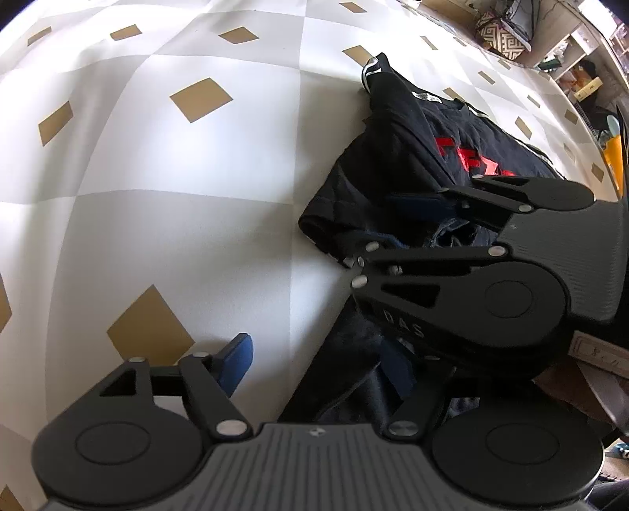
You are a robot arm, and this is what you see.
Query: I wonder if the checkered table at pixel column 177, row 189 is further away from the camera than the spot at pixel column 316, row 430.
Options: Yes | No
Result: Yes
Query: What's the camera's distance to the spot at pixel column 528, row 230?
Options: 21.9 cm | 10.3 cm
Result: 10.3 cm
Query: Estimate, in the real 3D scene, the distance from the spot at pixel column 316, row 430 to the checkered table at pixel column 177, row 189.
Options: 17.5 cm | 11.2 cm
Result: 17.5 cm
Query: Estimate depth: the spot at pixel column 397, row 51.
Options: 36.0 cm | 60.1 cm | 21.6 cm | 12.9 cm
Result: 36.0 cm
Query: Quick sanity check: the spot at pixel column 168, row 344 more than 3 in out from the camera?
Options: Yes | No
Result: Yes
